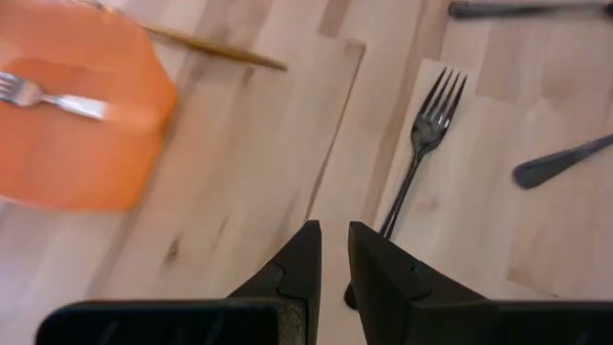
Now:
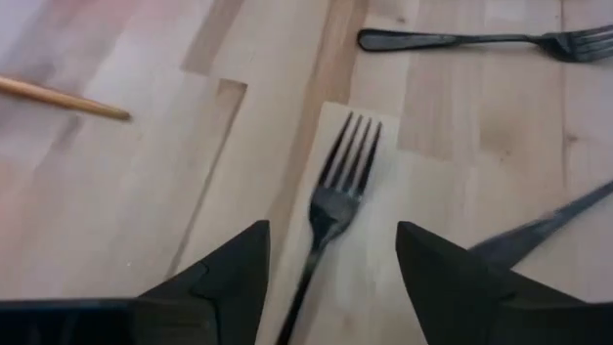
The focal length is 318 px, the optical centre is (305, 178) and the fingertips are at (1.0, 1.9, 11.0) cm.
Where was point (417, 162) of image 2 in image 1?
[490, 104]
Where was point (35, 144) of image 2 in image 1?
[227, 87]
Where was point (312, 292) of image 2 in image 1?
[414, 183]
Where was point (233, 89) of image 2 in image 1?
[355, 49]
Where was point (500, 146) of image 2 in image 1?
[557, 93]
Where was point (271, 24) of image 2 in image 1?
out of view
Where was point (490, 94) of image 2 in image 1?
[554, 52]
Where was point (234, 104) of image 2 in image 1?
[357, 59]
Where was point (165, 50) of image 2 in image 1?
[305, 18]
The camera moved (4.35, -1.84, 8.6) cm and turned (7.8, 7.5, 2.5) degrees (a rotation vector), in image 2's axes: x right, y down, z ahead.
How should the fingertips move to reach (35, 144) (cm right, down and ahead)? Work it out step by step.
In image 1: (227, 87)
Lens distortion: small
Without the rotation = (227, 87) rotated by (-7.8, -7.5, -2.5) degrees = (181, 134)
Disparity in x = 181 - 35 = 146 px
Pixels from centre = 181 - 305 = -124 px
Depth = (focal length * move right - pixels from centre * move ahead) / disparity = (318 * 4.35 - (-124) * 8.6) / 146 = (1383.3 - (-1066.4)) / 146 = 2449.7 / 146 = 16.8 cm
Right of the camera: about -14.5 cm
Down from the camera: about -1.9 cm
From the fingertips = (right, down, depth) - fingertips = (-14.5, -1.9, 16.8) - (1.0, 1.9, 11.0) = (-15.5, -3.8, 5.8) cm
If I closed now, would that point be between the fingertips? no
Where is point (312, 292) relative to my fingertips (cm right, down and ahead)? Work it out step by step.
In image 1: (414, 183)
Lens distortion: small
Without the rotation = (414, 183) rotated by (-7.8, -7.5, -2.5) degrees = (371, 222)
Disparity in y = 222 - 292 = -70 px
Pixels from centre = 222 - 178 = 44 px
Depth = (focal length * move down - pixels from centre * move ahead) / disparity = (318 * (-1.84) - 44 * 8.6) / (-70) = (-585.12 - 378.4) / (-70) = -963.52 / (-70) = 13.8 cm
Right of the camera = (x - centre x) * depth / focal length = (312 - 305) * 13.8 / 318 = 0.3 cm
Down from the camera = (y - centre y) * depth / focal length = (292 - 178) * 13.8 / 318 = 4.9 cm
From the fingertips = (right, down, depth) - fingertips = (0.3, 4.9, 13.8) - (1.0, 1.9, 11.0) = (-0.7, 3.0, 2.8) cm
If I closed now, would that point be between the fingertips? no
